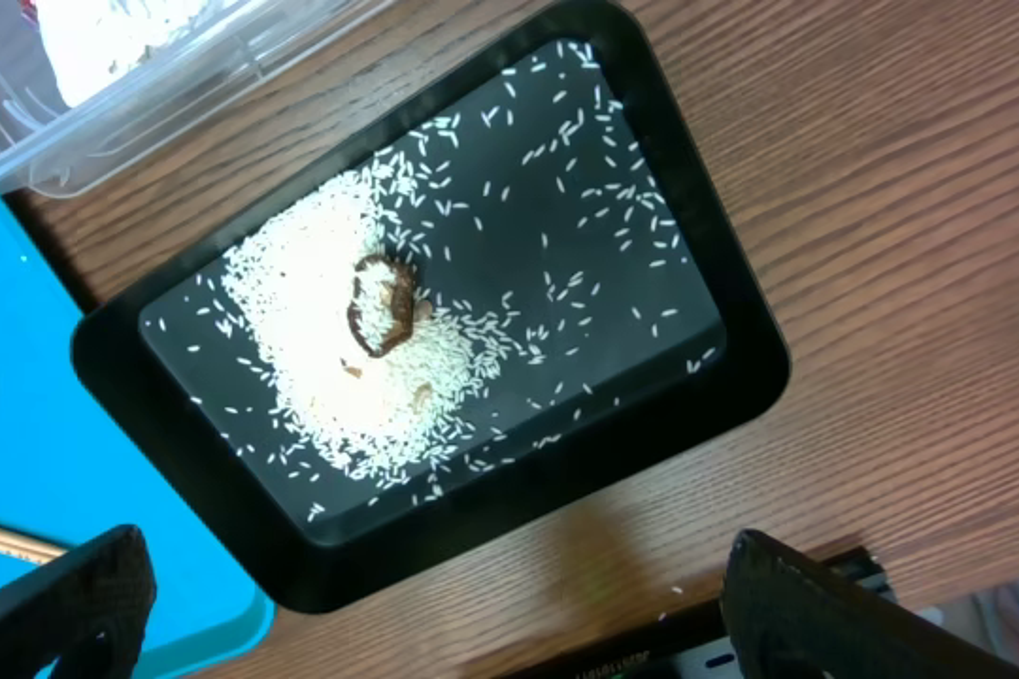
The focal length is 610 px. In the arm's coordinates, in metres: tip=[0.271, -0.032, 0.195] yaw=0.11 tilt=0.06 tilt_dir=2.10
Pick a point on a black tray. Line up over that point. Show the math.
Black tray: at (680, 383)
Spot straight below the gripper: (448, 254)
Gap right in the image ≈ 0.114 m
Gap up in the image ≈ -0.062 m
Image right, in the arm's axes = (cos(yaw), sin(yaw)) = (cos(0.11), sin(0.11)) = (0.994, 0.110)
Image up, in the arm's axes = (-sin(yaw), cos(yaw)) = (-0.110, 0.994)
Move = gap right × image right + gap up × image up = 0.114 × (0.994, 0.110) + (-0.062) × (-0.110, 0.994) = (0.120, -0.049) m
New position = tip + move = (0.271, -0.032) + (0.120, -0.049) = (0.391, -0.081) m
Distance to move = √(0.120² + (-0.049)²) = 0.130 m
Lined up before the move (within 0.02 m)? 0.130 ≥ 0.02, so no
